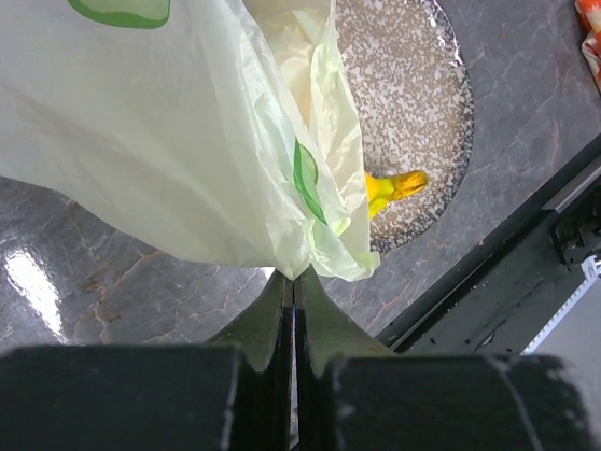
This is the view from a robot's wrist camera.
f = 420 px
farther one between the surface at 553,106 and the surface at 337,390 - The surface at 553,106.
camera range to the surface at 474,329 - 468 millimeters.
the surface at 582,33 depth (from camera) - 553 millimeters.
